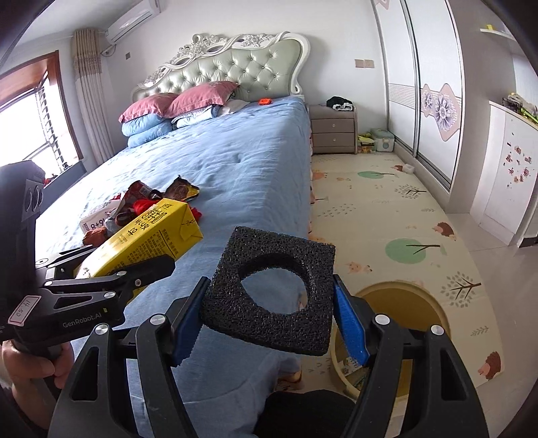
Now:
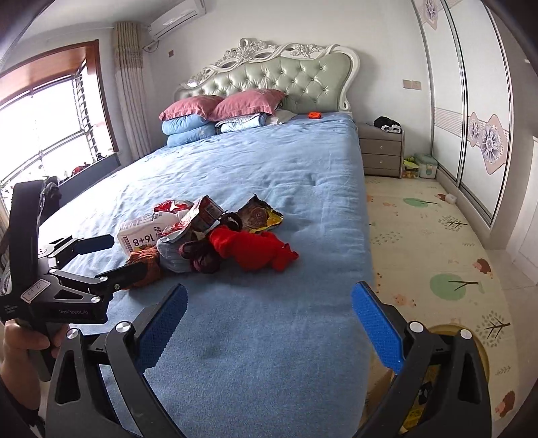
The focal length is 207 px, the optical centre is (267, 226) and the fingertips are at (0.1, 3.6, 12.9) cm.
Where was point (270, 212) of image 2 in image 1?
[189, 187]
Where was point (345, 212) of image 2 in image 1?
[255, 179]
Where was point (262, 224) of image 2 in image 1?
[183, 198]
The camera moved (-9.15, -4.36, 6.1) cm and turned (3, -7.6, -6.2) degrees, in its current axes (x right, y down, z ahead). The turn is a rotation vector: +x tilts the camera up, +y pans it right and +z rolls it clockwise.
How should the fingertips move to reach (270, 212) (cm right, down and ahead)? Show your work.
Match in image 1: (189, 187)
Lens distortion: too large to triangulate
Depth ≈ 31.6 cm
Right of the camera ≈ 0.3 cm
Down from the camera ≈ -2.1 cm
From the fingertips = (right, down, depth) - fingertips = (0.3, -2.1, 31.6) - (0.1, 3.6, 12.9) = (0.2, -5.7, 18.7) cm
Is that point where the fingertips would close? no
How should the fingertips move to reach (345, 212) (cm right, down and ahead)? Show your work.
Match in image 1: (255, 179)
Lens distortion: too large to triangulate
Depth ≈ 32.1 cm
Right of the camera ≈ 12.7 cm
Down from the camera ≈ -2.3 cm
From the fingertips = (right, down, depth) - fingertips = (12.7, -2.3, 32.1) - (0.1, 3.6, 12.9) = (12.6, -5.9, 19.2) cm
Is that point where the fingertips would close? no
